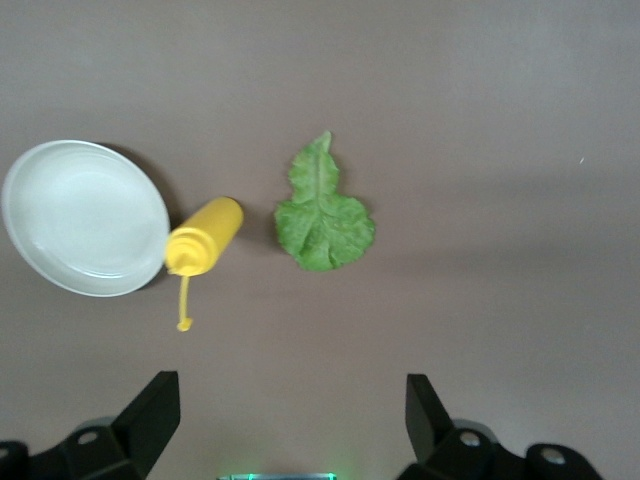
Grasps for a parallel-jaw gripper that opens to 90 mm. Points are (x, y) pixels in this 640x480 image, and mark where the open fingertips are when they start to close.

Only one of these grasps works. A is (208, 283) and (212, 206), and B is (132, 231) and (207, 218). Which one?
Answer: A

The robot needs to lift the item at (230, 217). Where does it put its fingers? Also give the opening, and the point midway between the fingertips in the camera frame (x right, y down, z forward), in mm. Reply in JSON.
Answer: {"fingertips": [[169, 219], [224, 267]], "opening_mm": 69, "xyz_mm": [-120, 2, 370]}

